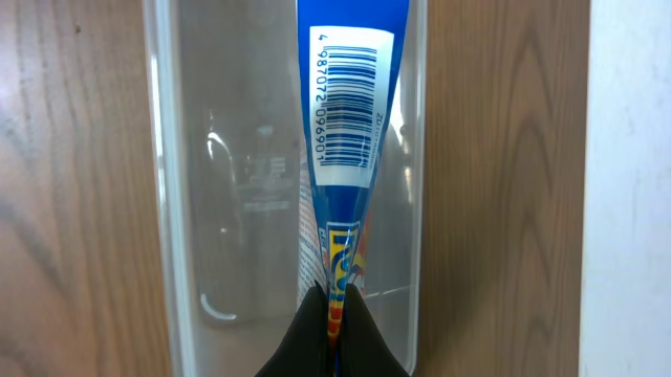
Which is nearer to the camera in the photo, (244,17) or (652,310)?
(244,17)

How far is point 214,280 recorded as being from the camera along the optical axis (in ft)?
0.811

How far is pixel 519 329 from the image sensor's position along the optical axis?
0.400m

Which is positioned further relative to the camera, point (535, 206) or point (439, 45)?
point (535, 206)

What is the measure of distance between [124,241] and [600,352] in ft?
1.824

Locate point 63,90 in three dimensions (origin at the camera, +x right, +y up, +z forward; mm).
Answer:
(-159, 57, 198)

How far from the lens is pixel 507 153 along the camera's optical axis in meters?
0.354

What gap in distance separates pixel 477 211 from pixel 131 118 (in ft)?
1.029

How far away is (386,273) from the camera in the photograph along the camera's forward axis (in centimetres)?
31.0

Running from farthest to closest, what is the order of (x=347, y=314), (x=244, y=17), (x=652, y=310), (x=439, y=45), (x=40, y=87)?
(x=652, y=310) > (x=439, y=45) > (x=244, y=17) > (x=40, y=87) > (x=347, y=314)

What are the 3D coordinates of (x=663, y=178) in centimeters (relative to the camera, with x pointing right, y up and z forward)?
(33.7, 0.9, 34.3)

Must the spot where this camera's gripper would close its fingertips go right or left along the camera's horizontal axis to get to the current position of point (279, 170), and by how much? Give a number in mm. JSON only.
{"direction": "left", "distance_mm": 40}

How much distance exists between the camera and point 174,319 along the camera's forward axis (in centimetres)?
24.0

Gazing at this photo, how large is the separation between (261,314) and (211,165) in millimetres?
122

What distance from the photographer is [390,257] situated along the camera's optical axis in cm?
31.0

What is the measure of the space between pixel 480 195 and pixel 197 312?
281 mm

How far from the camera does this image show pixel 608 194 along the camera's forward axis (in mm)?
390

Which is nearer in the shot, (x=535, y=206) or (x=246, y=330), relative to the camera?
(x=246, y=330)

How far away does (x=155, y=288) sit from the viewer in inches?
9.14

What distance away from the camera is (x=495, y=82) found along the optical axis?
1.099 feet

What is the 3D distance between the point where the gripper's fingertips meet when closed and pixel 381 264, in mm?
219

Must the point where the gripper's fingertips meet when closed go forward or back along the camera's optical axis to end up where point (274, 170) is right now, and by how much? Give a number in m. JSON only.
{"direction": "forward", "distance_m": 0.161}

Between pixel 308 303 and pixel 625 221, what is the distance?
1.473 feet

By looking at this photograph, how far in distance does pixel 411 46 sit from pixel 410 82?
0.098 feet

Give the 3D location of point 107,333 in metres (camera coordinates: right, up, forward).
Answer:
(-0.149, -0.097, 0.224)

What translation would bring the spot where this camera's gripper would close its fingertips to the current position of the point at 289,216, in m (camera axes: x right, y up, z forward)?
(-0.033, 0.012, 0.170)

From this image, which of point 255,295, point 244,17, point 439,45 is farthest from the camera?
point 439,45
